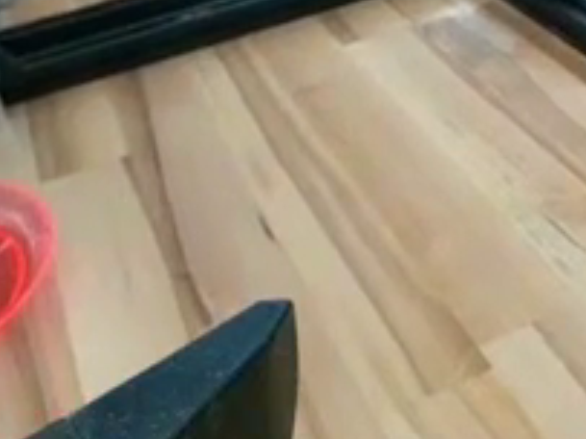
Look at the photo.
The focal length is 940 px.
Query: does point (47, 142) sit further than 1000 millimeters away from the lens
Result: no
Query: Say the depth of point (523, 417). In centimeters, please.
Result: 31.3
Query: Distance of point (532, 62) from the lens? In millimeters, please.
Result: 510
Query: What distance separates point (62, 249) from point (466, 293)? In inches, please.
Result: 7.6
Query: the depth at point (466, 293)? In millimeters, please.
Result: 370
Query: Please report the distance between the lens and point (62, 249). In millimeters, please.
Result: 456
